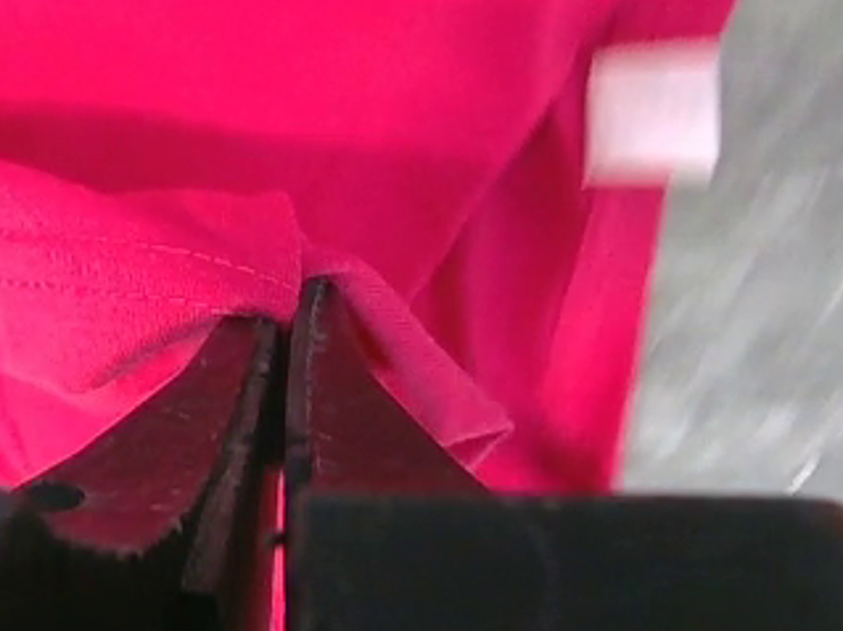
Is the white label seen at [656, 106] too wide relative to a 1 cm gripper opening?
yep
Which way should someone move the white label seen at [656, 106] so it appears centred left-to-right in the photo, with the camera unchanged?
left
